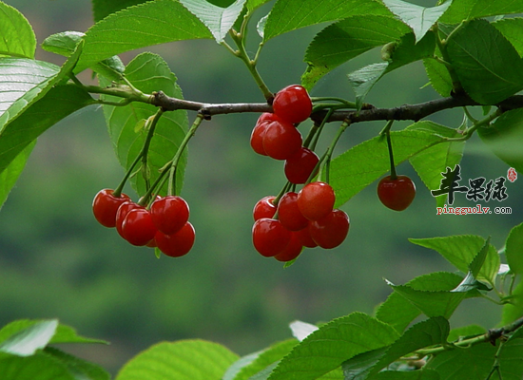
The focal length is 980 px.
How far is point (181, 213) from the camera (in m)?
0.481
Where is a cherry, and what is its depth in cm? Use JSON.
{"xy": [293, 104], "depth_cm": 45.4}
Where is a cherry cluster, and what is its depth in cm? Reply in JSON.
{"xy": [300, 166], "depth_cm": 47.8}
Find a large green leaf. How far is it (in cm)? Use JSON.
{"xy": [138, 113], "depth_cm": 54.9}
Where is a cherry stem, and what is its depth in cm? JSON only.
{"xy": [141, 154], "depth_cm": 49.4}
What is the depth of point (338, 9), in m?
0.453
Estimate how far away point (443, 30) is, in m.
0.456
